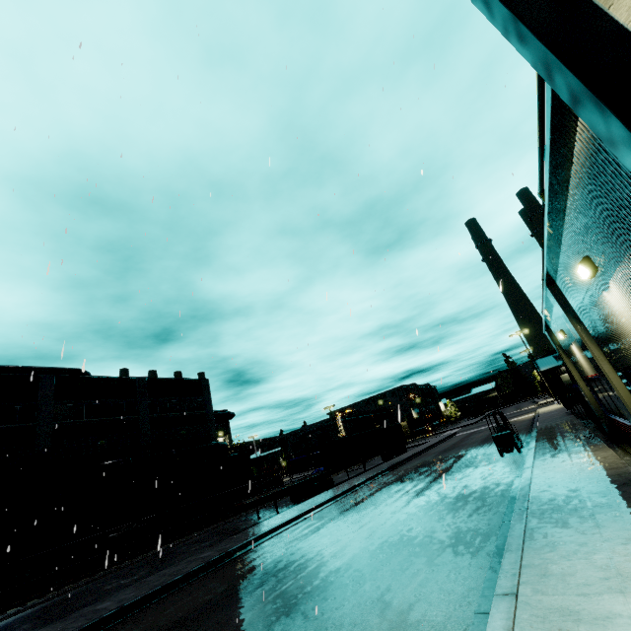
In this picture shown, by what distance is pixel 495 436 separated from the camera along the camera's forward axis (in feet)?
57.5

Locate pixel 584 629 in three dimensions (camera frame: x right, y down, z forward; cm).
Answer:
(307, 359, 361)

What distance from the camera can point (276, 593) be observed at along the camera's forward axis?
8.12 meters

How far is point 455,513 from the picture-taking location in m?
10.2

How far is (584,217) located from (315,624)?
8.34 metres

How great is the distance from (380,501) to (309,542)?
504 cm

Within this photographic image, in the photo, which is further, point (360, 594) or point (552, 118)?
point (360, 594)

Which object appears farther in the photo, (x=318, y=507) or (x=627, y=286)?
(x=318, y=507)

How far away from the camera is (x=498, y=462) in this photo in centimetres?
1622

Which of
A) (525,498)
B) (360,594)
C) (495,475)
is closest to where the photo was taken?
(360,594)

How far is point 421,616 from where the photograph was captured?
207 inches

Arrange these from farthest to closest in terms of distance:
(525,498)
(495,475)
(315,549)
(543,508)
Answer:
1. (495,475)
2. (315,549)
3. (525,498)
4. (543,508)

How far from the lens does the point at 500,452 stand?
17297 mm

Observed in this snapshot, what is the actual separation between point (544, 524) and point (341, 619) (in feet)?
15.1

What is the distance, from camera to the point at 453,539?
809cm

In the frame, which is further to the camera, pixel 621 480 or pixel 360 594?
pixel 621 480

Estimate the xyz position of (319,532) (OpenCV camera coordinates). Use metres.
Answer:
(0.18, 8.95, 12.99)

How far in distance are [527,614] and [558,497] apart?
517cm

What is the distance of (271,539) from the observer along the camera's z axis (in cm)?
1444

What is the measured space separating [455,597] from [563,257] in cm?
668

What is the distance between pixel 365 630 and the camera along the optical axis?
5363mm

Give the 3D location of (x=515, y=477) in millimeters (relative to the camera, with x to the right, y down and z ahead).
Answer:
(7599, 6173, 12008)

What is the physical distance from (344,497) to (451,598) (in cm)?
1609
